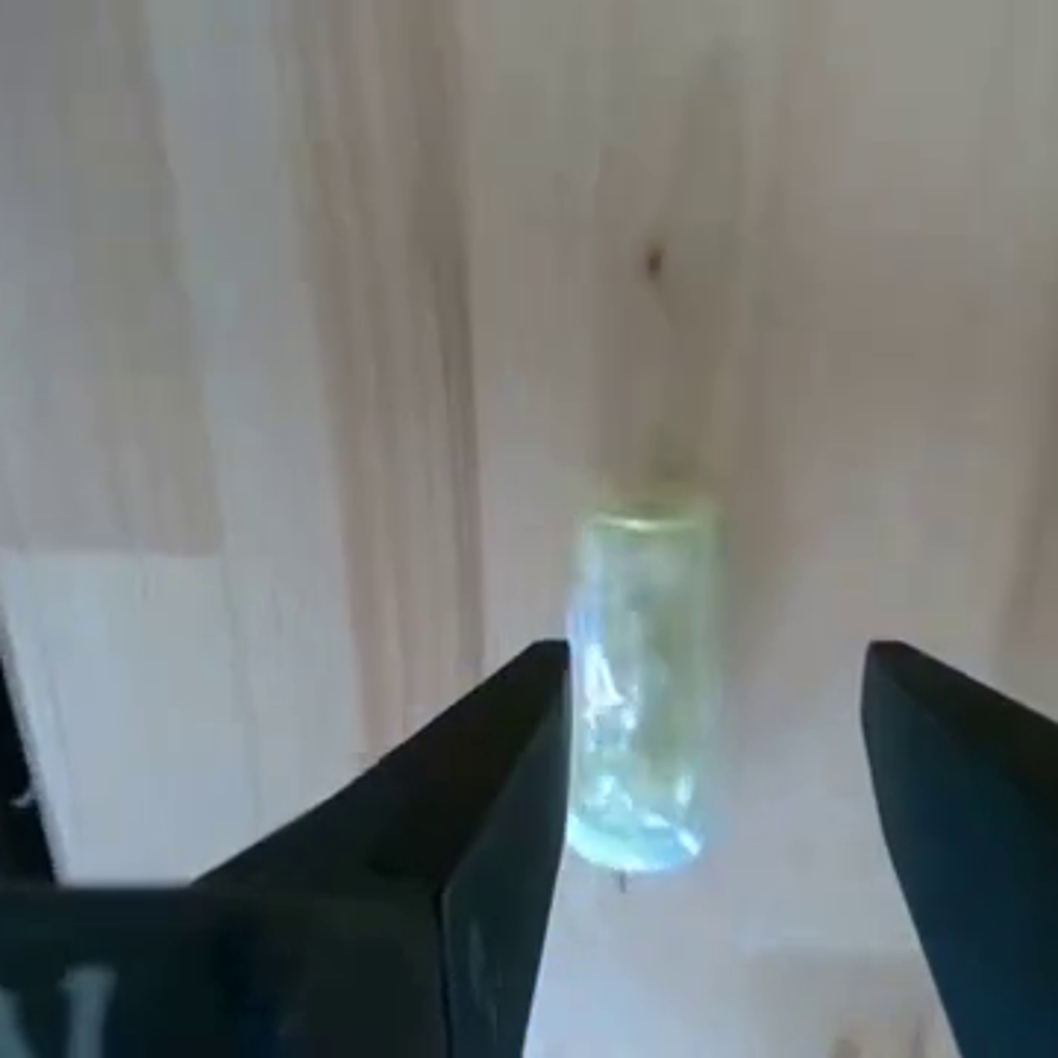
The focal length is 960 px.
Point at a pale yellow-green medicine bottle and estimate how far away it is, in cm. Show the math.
Position in the image: (648, 592)
Opposite edges: (645, 498), (645, 871)
Apparent size = 871 - 498 = 373 px
Real size ≈ 6.9 cm
Depth = focal length · real size / apparent size = 960 · 6.9 / 373 = 17.8 cm
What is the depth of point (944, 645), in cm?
17.0
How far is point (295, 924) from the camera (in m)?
0.039
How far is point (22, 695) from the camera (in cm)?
18.6
